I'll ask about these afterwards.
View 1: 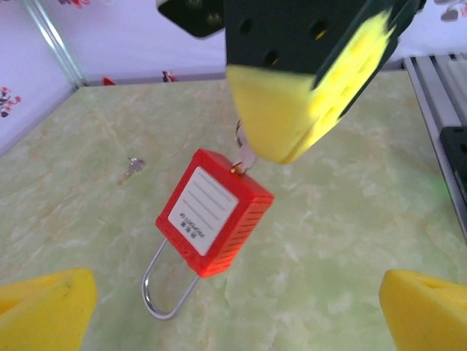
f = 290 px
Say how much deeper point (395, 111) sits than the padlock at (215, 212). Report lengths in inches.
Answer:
11.7 inches
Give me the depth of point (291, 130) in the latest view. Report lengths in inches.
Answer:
4.2 inches
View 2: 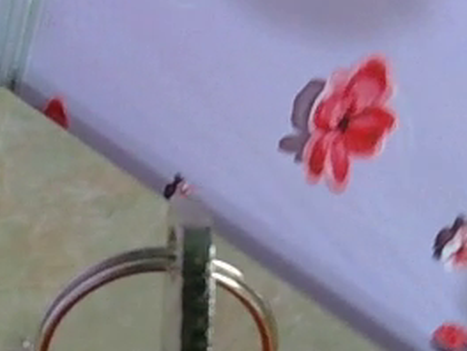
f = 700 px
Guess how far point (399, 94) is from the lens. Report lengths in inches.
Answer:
23.3 inches
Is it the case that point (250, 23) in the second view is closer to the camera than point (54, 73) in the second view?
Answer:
yes
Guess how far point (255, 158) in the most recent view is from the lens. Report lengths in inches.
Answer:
26.2 inches
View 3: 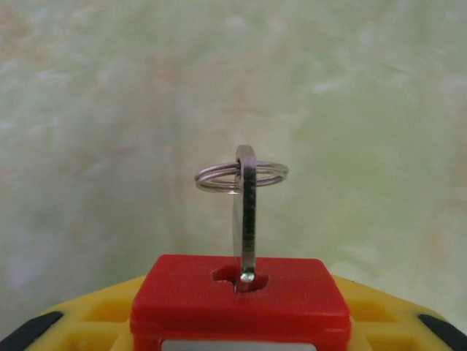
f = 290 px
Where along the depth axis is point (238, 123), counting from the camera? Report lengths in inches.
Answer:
5.7 inches
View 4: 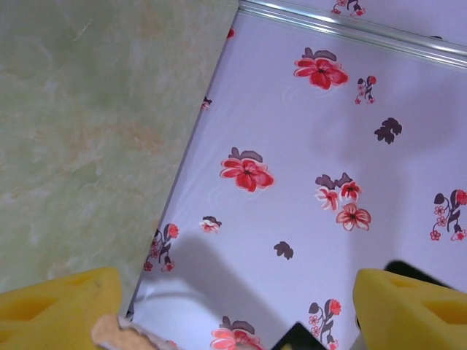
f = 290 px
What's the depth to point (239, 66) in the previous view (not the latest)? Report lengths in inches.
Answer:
5.9 inches
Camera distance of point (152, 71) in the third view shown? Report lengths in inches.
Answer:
6.4 inches
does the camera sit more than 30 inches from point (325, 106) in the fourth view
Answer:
no
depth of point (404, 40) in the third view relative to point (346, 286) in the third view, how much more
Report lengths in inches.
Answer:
2.4 inches
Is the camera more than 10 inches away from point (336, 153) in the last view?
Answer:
yes
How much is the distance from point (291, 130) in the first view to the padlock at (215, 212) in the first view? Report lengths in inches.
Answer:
1.8 inches
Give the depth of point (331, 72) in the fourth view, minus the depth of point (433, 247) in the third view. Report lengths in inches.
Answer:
20.3 inches
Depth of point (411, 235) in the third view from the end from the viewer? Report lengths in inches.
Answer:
24.0 inches
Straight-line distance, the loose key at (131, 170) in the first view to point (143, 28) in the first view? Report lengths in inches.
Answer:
13.7 inches
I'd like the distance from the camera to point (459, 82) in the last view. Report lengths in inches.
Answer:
23.6 inches
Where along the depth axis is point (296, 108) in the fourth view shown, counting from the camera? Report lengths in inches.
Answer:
24.8 inches
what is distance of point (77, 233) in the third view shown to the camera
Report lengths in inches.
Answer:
5.9 inches
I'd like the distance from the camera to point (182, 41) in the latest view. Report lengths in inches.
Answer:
16.5 inches
